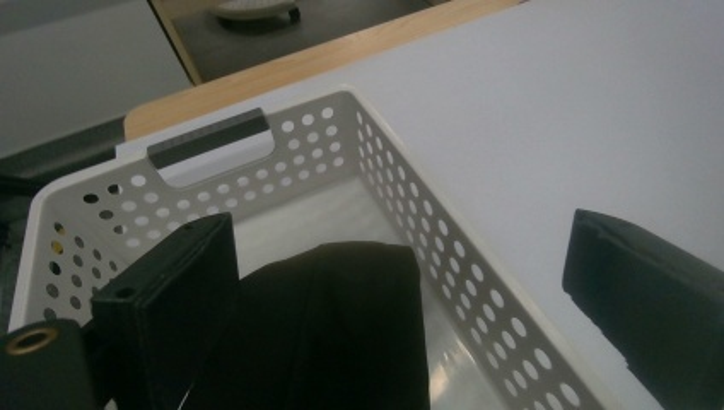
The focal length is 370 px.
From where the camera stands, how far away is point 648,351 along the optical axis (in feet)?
0.234

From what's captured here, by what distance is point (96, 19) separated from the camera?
109.9cm

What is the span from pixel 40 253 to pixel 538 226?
310mm

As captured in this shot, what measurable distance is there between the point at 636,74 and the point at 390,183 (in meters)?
0.305

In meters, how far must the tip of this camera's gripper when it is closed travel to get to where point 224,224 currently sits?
0.049

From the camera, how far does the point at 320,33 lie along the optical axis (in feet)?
5.531

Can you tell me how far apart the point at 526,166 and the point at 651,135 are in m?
0.116

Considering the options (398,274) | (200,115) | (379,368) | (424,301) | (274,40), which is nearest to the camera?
(379,368)

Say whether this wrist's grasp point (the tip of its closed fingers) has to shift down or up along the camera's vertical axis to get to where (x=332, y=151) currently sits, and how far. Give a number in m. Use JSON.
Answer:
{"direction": "up", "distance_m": 0.050}

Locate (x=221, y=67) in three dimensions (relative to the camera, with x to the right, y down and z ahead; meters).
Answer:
(-0.609, -0.594, 1.590)

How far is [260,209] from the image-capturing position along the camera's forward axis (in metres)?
0.296

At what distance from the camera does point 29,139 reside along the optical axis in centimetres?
125.4

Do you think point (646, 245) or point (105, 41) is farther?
point (105, 41)

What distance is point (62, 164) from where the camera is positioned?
1300 millimetres

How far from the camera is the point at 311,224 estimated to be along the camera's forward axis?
0.950 feet

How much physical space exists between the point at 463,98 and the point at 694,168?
0.196 metres

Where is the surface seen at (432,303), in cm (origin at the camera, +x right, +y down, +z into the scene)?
(4.6, 6.4, 24.2)

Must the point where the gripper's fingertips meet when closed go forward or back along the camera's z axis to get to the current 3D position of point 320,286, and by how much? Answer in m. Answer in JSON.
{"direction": "forward", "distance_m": 0.056}

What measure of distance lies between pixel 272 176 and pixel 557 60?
0.327 m

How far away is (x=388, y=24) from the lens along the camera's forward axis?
1.677 feet

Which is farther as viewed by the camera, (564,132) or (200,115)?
(200,115)

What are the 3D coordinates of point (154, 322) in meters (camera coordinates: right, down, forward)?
(-0.034, 0.019, 0.061)

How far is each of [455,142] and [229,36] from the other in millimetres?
1751

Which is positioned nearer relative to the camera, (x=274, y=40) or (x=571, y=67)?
(x=571, y=67)

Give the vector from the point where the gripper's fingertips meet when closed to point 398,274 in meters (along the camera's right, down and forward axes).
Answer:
(0.009, 0.027, 0.075)

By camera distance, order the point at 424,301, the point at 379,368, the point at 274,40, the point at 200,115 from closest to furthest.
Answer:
the point at 379,368 → the point at 424,301 → the point at 200,115 → the point at 274,40

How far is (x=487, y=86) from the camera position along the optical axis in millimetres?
377
